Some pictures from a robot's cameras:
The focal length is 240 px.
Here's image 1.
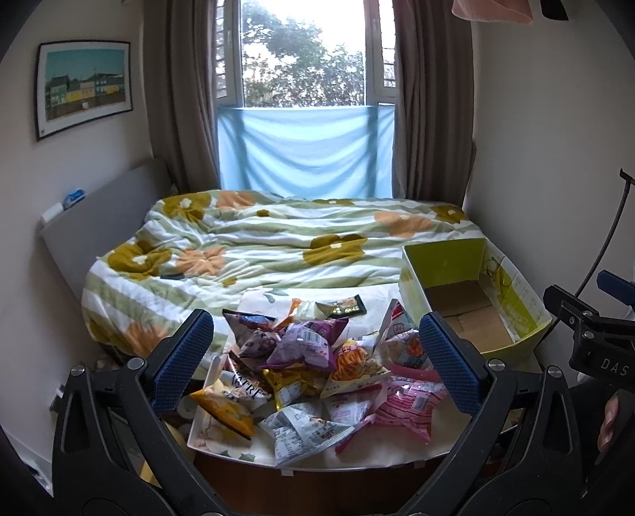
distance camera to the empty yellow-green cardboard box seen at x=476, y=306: 0.497 m
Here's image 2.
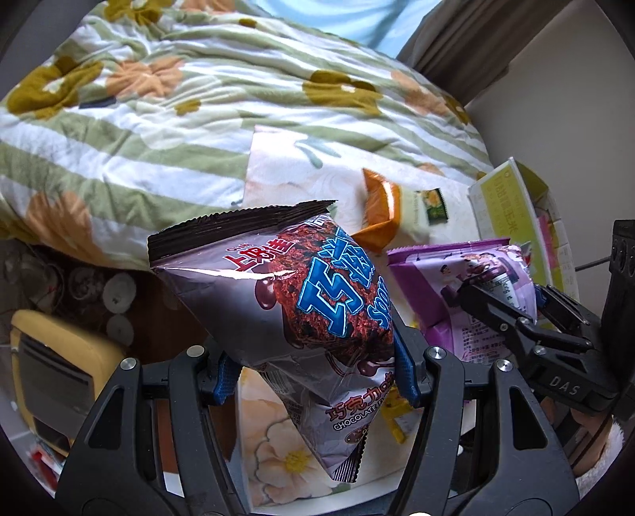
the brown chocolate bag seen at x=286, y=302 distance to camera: 0.068 m
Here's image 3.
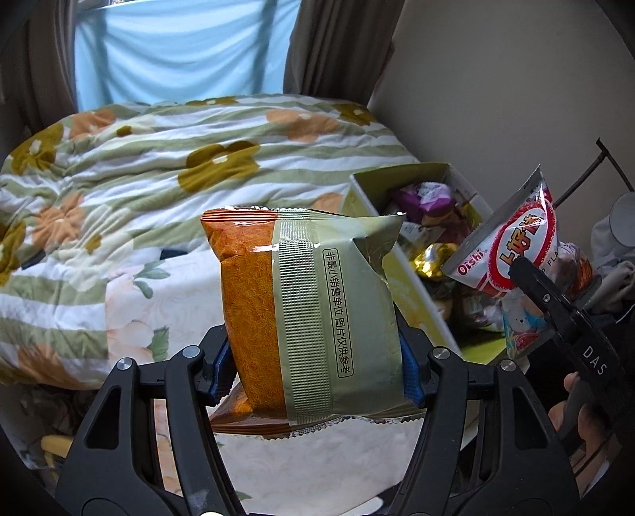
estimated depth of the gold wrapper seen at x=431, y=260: 0.303 m
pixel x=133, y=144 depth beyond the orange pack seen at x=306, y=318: 0.555 m
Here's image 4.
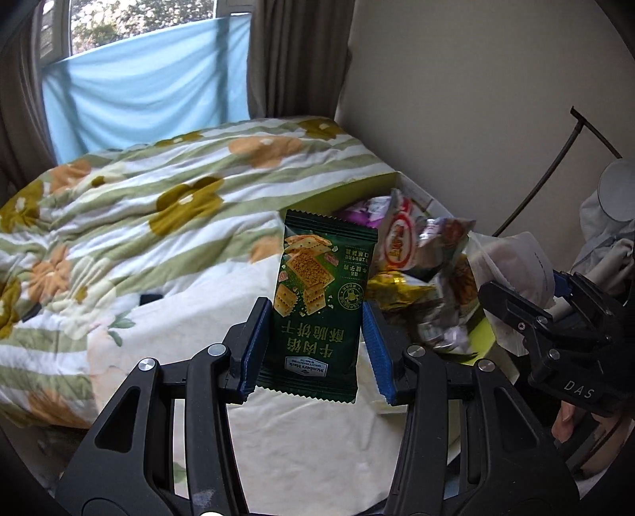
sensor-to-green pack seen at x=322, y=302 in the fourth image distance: 0.118 m
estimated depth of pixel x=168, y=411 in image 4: 0.059 m
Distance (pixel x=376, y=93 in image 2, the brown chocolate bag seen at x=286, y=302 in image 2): 0.869 m
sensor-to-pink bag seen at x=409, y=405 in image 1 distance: 0.284 m
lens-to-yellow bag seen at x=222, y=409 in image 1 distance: 0.303 m
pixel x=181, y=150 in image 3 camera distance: 0.701 m
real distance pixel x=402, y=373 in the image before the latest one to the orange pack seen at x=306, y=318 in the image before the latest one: 0.043 m
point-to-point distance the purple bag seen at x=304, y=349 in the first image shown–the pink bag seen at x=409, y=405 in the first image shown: 0.188 m
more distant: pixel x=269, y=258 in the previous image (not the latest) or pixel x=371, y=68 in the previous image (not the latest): pixel x=371, y=68 in the previous image (not the latest)
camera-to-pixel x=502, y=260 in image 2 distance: 0.133 m
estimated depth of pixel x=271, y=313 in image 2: 0.067 m
